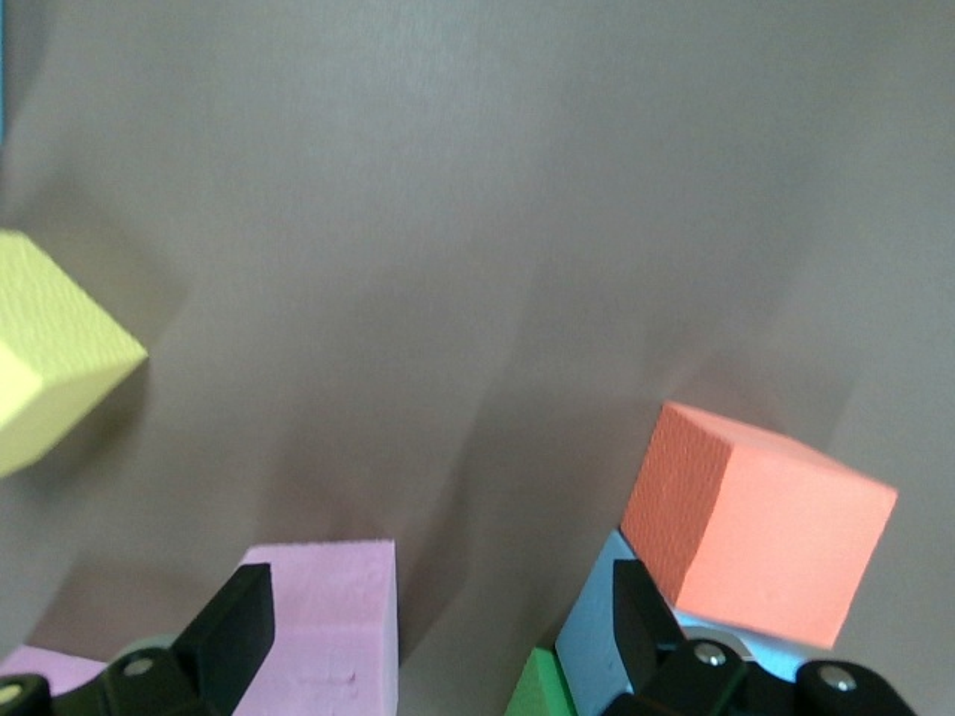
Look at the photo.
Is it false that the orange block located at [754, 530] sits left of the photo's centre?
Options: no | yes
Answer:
yes
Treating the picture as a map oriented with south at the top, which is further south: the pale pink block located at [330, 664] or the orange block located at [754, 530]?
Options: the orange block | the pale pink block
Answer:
the orange block
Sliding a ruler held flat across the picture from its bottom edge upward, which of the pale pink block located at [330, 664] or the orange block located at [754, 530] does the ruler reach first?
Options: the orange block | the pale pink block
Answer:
the pale pink block
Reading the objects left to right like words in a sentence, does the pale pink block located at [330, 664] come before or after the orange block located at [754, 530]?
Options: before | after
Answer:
before
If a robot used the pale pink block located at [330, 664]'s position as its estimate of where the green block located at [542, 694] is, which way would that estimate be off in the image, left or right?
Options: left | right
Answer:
left
